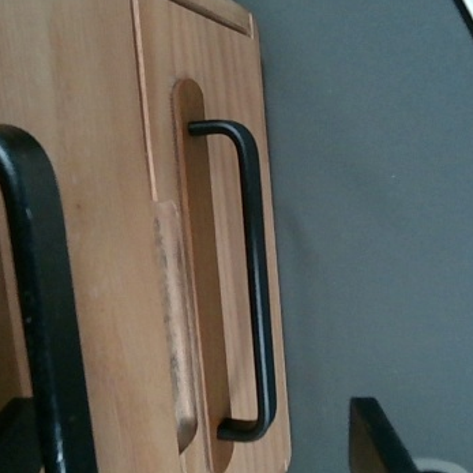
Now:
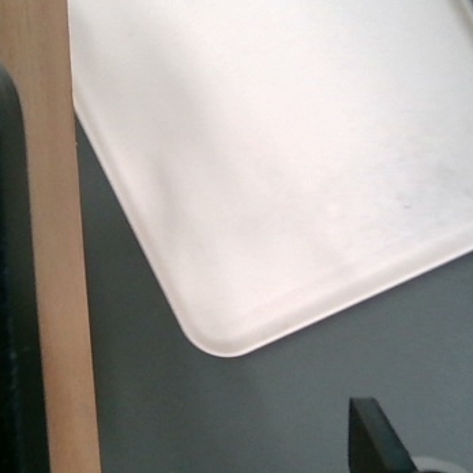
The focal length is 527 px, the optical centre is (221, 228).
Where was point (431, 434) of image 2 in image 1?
out of view
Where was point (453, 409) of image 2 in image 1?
out of view
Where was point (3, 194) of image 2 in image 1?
moved
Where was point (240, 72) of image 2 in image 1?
out of view
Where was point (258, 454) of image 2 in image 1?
out of view
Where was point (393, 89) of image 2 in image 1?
out of view
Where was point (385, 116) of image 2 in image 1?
out of view
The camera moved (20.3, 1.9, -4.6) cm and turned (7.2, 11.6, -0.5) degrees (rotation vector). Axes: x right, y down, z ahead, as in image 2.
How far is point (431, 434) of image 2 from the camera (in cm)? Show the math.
In image 1: out of view, so can't triangulate
Depth by eye ~ 36.6 cm
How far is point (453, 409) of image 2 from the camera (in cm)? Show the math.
In image 1: out of view, so can't triangulate
Depth by eye ~ 36.2 cm
